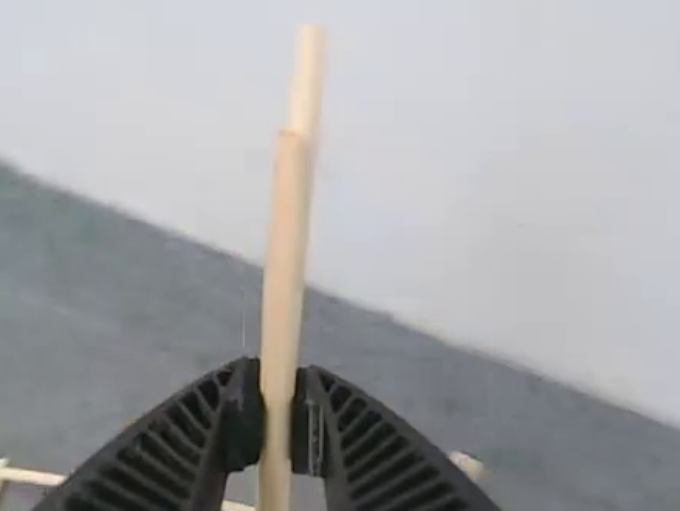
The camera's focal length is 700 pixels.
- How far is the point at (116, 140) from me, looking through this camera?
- Around 0.468 metres.
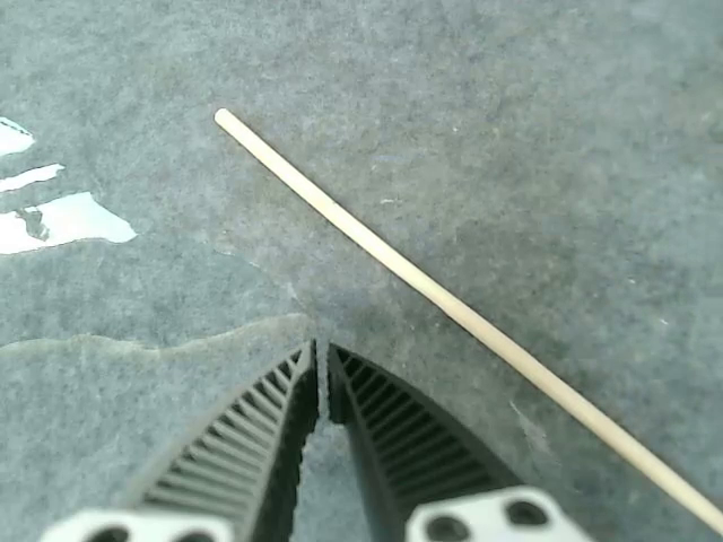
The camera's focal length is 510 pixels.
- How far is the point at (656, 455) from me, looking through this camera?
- Around 0.151 metres.
